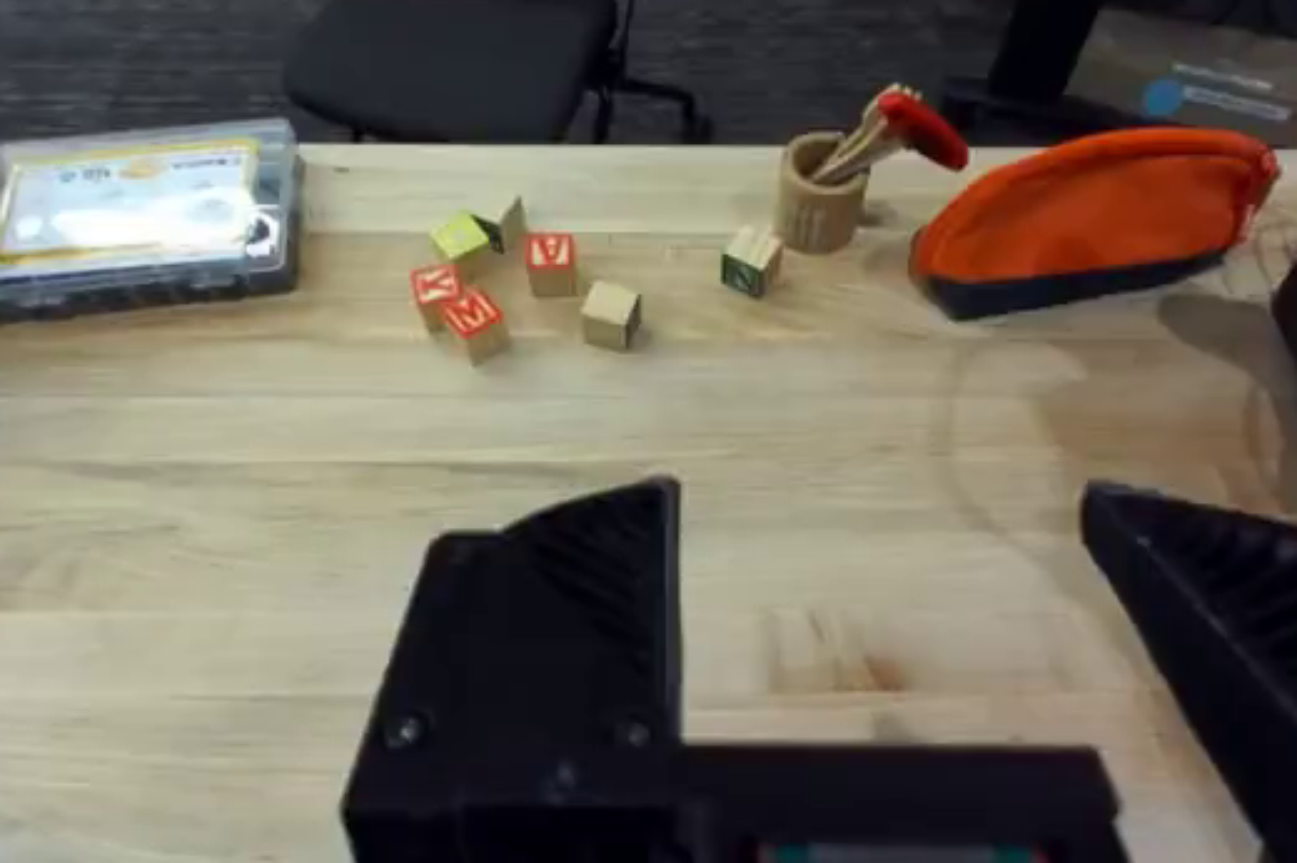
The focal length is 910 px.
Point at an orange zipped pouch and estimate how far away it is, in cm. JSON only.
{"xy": [1098, 210], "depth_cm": 57.4}
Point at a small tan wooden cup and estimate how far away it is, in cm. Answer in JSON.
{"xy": [821, 195], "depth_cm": 58.5}
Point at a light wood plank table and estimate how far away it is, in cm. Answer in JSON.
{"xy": [218, 539], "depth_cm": 52.2}
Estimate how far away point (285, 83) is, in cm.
136.6
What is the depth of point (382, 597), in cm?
50.5
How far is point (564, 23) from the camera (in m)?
1.444
